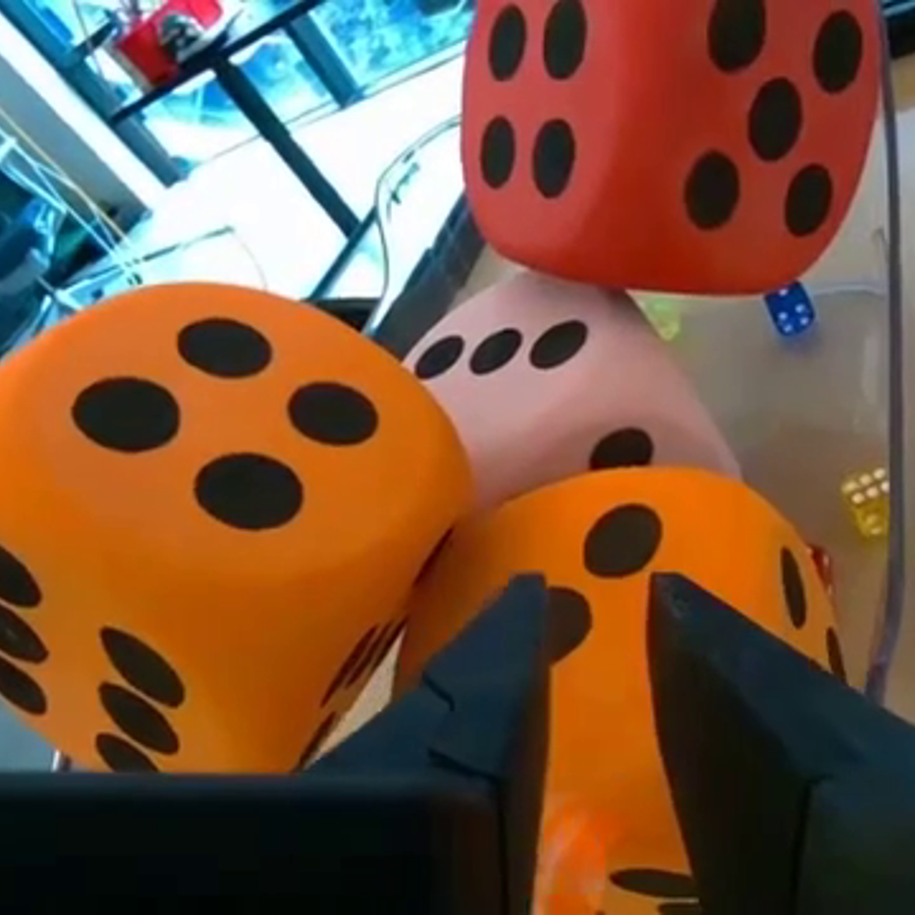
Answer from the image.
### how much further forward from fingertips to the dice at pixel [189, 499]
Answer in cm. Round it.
3 cm

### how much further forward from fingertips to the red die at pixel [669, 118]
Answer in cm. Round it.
9 cm

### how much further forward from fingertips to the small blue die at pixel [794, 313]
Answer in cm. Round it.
20 cm

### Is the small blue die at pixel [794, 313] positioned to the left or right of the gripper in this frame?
Right

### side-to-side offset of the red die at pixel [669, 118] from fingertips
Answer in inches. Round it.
Right 1 in

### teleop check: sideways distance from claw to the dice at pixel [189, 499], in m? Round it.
Left 0.06 m

